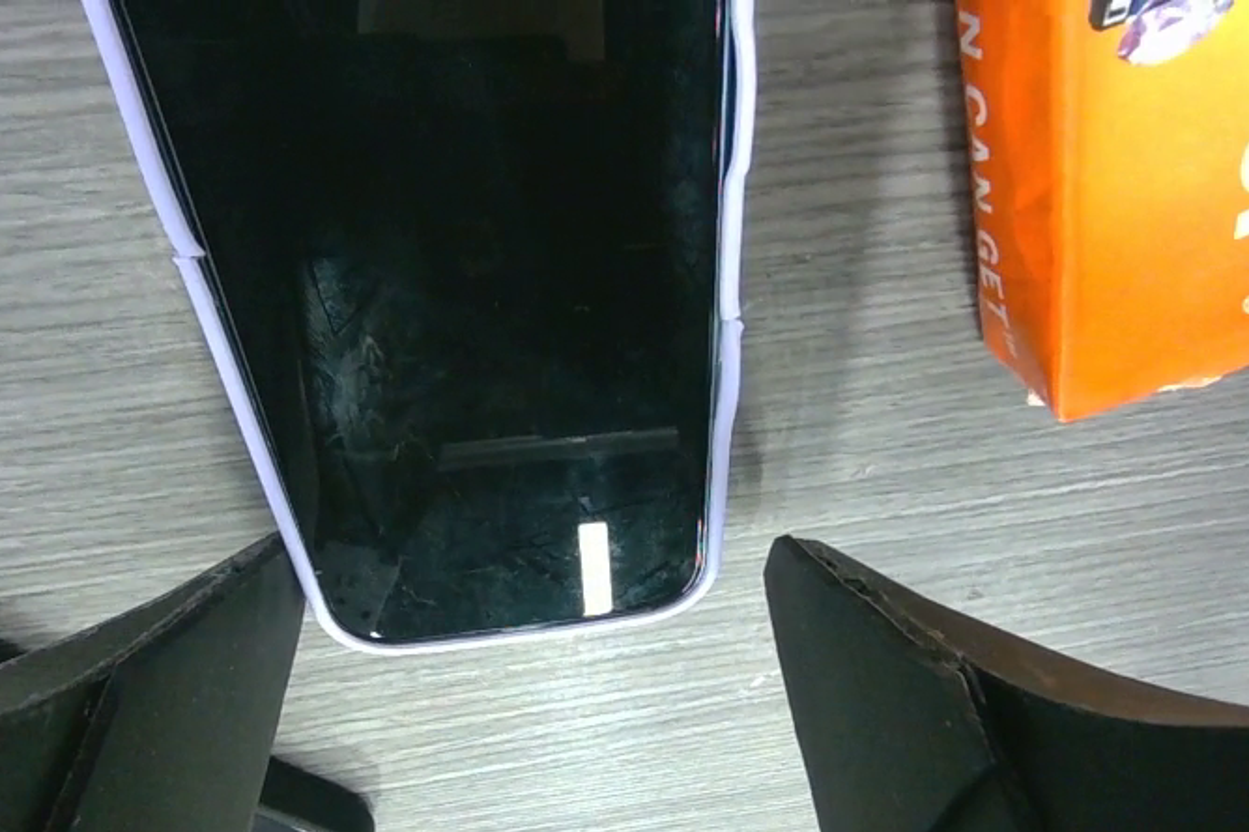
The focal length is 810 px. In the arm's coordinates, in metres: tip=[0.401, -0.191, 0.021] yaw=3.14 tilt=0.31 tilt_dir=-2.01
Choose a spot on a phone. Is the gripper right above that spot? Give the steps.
Phone: pixel (445, 172)
Going straight down, the gripper lands at: (547, 550)
Offset right in the picture ≈ -0.013 m
Offset up in the picture ≈ 0.069 m
Picture right, in the arm's axes = (cos(yaw), sin(yaw)) = (cos(3.14), sin(3.14)) = (-1.000, 0.002)
Picture up, in the arm's axes = (-sin(yaw), cos(yaw)) = (-0.002, -1.000)
Move = offset right × picture right + offset up × picture up = -0.013 × (-1.000, 0.002) + 0.069 × (-0.002, -1.000) = (0.013, -0.069) m
New position = tip + move = (0.401, -0.191) + (0.013, -0.069) = (0.414, -0.260) m
Length of the move = √(0.013² + (-0.069)²) = 0.070 m
Lined up (within 0.02 m)? 0.070 ≥ 0.02, so no
